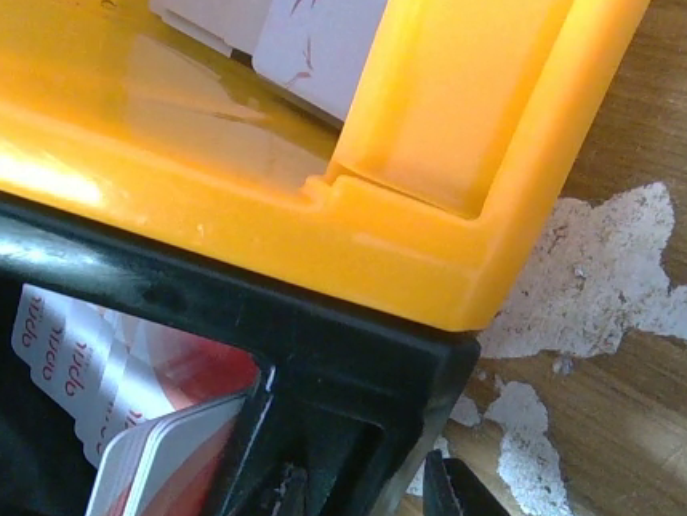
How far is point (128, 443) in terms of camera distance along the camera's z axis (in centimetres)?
8.3

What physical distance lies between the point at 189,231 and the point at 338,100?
55mm

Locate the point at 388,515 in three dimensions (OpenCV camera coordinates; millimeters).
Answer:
(7, 41, 99)

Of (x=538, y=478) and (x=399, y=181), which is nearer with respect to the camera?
(x=399, y=181)

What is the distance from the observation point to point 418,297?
7.8 cm

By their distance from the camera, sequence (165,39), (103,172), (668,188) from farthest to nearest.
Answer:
(165,39) → (668,188) → (103,172)

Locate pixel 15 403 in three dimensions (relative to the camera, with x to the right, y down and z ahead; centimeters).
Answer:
(-9.8, 4.3, 18.8)

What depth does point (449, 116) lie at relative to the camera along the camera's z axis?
0.07 meters

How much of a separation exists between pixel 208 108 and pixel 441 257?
0.05 metres

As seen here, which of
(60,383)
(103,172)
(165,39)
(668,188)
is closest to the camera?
(103,172)

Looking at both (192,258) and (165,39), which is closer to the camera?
(192,258)

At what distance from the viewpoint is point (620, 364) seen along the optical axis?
0.10 m

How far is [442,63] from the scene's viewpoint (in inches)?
2.91

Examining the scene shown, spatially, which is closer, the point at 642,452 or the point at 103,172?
the point at 103,172

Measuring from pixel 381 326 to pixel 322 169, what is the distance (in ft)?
0.08

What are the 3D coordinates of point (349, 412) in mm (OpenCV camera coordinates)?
(1, 21, 87)

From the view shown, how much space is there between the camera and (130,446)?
0.272ft

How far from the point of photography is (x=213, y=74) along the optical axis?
0.14m

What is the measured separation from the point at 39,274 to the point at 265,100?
6.7cm

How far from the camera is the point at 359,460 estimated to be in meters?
0.09

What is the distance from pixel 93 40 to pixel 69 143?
0.06m

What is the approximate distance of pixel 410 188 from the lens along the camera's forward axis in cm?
7.6

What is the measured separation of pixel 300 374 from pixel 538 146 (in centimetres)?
4.2
